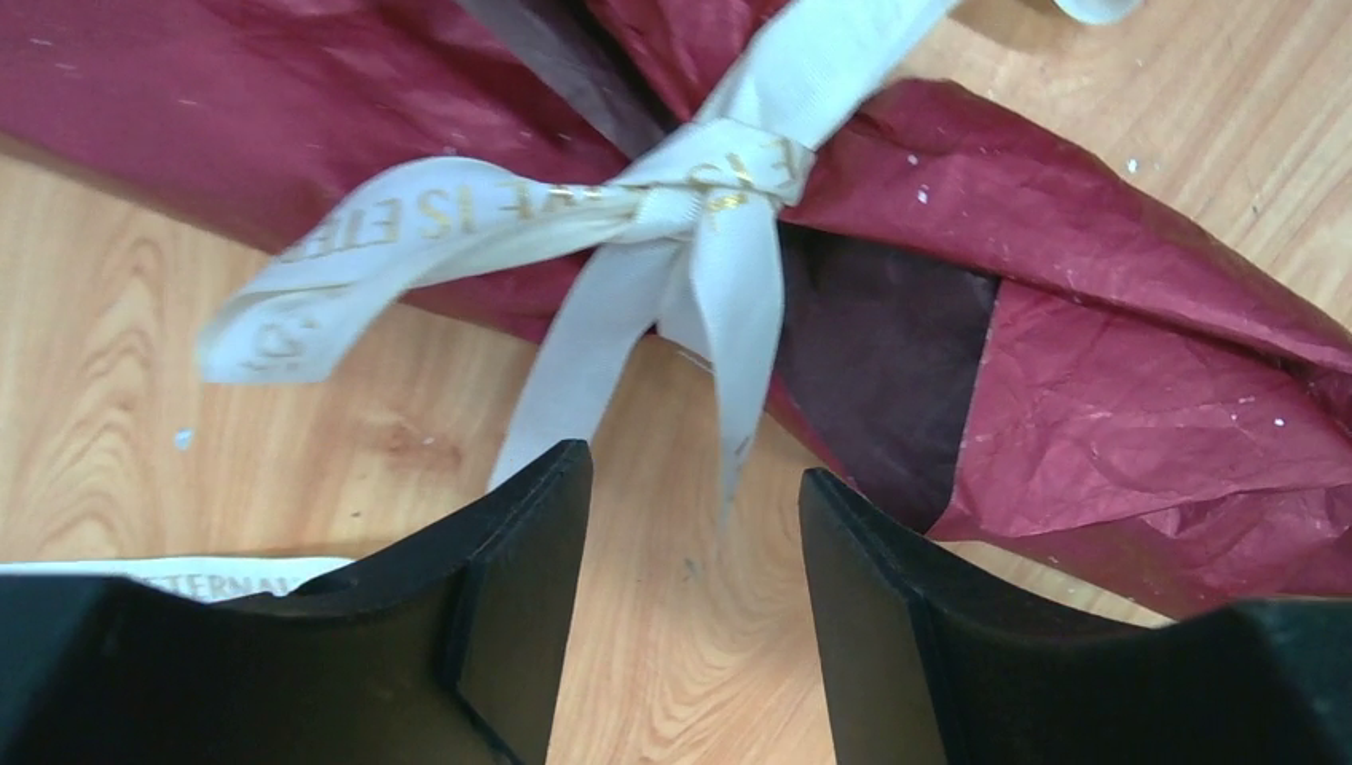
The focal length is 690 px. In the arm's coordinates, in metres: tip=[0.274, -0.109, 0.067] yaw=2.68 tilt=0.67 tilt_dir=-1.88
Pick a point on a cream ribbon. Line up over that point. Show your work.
Cream ribbon: at (448, 219)
Spot straight below the gripper: (710, 411)
Gap right in the picture ≈ -0.043 m
Gap up in the picture ≈ 0.053 m
Picture right, in the arm's axes = (cos(yaw), sin(yaw)) = (cos(2.68), sin(2.68)) = (-0.895, 0.445)
Picture up, in the arm's axes = (-sin(yaw), cos(yaw)) = (-0.445, -0.895)
Move = gap right × picture right + gap up × picture up = -0.043 × (-0.895, 0.445) + 0.053 × (-0.445, -0.895) = (0.015, -0.067) m
New position = tip + move = (0.274, -0.109) + (0.015, -0.067) = (0.289, -0.176) m
Length of the move = √(0.015² + (-0.067)²) = 0.069 m
Lined up already (within 0.02 m)? 0.069 ≥ 0.02, so no
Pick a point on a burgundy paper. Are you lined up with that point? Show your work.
Burgundy paper: at (1142, 462)
Spot straight below the gripper: (710, 411)
Gap right in the picture ≈ 0.087 m
Gap up in the picture ≈ 0.011 m, after correcting for the viewing angle (in raw pixels, the point is below the landing spot)
Picture right, in the arm's axes = (cos(yaw), sin(yaw)) = (cos(2.68), sin(2.68)) = (-0.895, 0.445)
Picture up, in the arm's axes = (-sin(yaw), cos(yaw)) = (-0.445, -0.895)
Move = gap right × picture right + gap up × picture up = 0.087 × (-0.895, 0.445) + 0.011 × (-0.445, -0.895) = (-0.083, 0.029) m
New position = tip + move = (0.274, -0.109) + (-0.083, 0.029) = (0.191, -0.080) m
Length of the move = √((-0.083)² + 0.029²) = 0.088 m
Lined up (within 0.02 m)? 0.088 ≥ 0.02, so no
